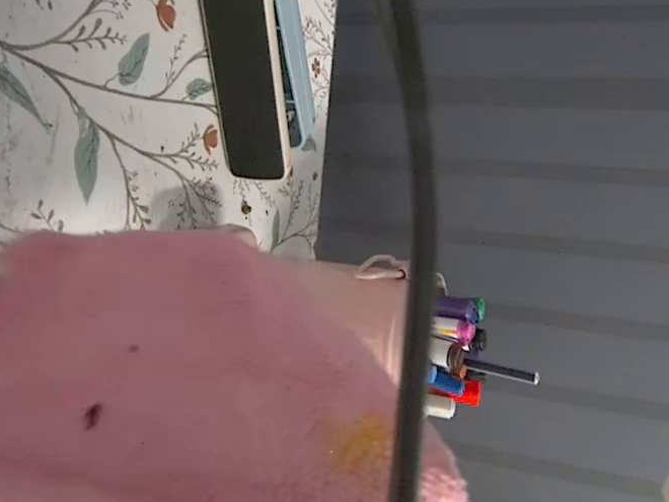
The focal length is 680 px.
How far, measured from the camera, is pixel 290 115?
42.0 cm

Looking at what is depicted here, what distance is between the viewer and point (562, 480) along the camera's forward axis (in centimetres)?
55.1

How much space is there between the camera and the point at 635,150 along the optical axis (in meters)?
0.527

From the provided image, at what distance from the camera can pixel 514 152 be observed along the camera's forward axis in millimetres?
564

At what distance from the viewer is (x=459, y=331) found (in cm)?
43.9

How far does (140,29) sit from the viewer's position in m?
0.341

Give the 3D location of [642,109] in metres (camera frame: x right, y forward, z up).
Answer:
(0.248, 0.525, 0.107)

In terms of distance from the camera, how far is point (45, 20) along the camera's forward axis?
28.8 cm

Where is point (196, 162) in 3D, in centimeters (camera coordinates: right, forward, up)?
(-7.8, 39.6, 4.9)

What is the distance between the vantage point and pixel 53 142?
300 millimetres

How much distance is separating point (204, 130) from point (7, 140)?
0.445 ft

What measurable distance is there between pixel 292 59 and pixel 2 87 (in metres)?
0.185

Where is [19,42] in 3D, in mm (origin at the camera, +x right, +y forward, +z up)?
(-125, 277, 79)

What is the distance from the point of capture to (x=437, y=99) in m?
0.590
